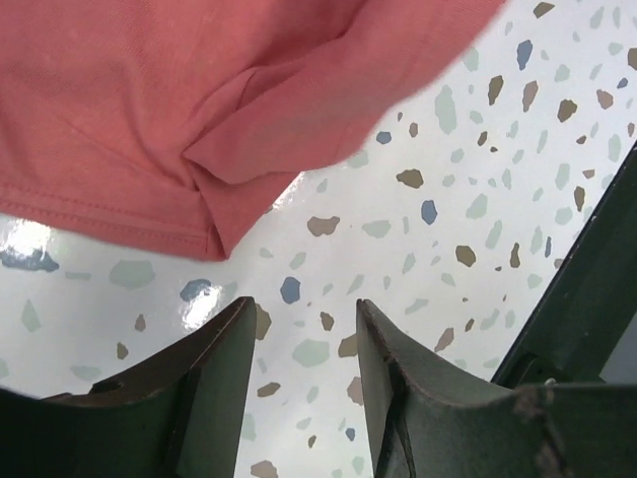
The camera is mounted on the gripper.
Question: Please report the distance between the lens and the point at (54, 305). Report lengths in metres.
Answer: 0.182 metres, roughly.

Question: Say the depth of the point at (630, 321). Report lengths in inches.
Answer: About 13.6 inches from the camera.

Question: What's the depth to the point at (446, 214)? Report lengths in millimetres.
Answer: Roughly 254 millimetres.

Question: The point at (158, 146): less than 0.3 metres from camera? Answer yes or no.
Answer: Yes

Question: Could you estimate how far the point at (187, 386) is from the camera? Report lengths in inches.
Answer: I'd estimate 3.0 inches.

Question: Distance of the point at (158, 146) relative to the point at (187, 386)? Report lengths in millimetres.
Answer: Somewhere around 138 millimetres.

